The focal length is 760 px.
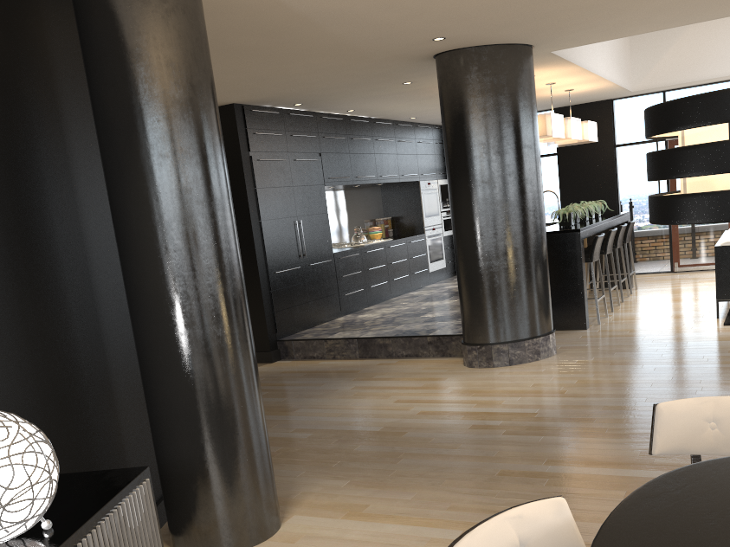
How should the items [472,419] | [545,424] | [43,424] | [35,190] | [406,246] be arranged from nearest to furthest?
[43,424] → [35,190] → [545,424] → [472,419] → [406,246]

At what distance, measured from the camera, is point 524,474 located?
4.08 meters

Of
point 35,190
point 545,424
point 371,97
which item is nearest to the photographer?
point 35,190

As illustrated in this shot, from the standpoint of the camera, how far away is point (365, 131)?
417 inches

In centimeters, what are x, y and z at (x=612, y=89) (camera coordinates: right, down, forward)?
(342, -252, 1075)

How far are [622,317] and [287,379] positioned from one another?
3.87m

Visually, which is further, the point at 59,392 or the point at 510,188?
the point at 510,188

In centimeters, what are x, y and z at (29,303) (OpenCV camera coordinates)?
(-133, 12, 310)

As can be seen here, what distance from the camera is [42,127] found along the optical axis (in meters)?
3.42

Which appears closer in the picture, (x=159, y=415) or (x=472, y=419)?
(x=159, y=415)

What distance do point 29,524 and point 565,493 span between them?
2634 millimetres

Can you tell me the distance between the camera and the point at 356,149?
406 inches

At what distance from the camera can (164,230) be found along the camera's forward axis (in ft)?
11.2

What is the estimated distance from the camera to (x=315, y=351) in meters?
8.21

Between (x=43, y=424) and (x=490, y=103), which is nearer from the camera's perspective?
(x=43, y=424)

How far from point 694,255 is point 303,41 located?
822 cm

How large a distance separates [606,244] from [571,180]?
3678 millimetres

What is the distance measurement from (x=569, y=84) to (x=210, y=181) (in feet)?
23.7

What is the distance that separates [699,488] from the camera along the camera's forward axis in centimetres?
179

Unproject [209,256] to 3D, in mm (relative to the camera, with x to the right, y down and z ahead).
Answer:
(-693, -72, 3480)

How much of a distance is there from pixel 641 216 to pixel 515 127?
617 cm

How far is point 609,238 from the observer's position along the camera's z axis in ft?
29.2

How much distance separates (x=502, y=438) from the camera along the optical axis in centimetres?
475
